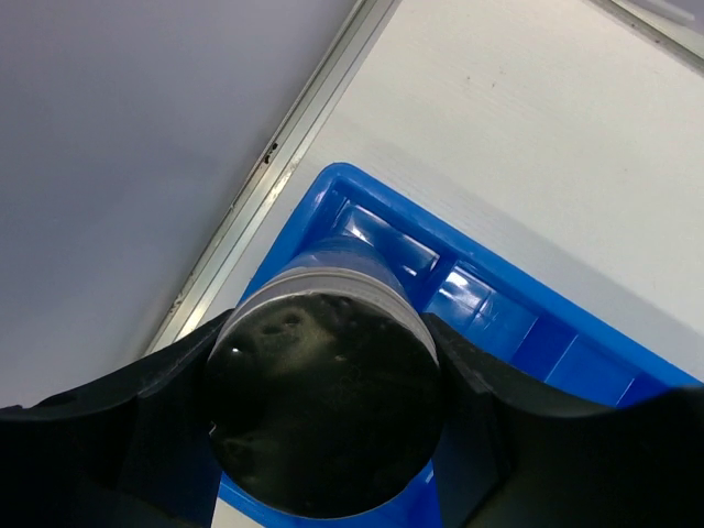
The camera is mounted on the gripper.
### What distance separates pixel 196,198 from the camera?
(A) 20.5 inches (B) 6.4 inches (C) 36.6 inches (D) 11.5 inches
D

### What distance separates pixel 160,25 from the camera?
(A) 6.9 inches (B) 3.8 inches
A

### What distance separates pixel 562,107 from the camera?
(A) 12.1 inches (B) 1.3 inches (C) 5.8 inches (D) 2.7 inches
A

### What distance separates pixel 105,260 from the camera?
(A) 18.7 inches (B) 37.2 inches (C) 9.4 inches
C

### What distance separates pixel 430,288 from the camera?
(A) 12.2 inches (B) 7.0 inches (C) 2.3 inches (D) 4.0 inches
A

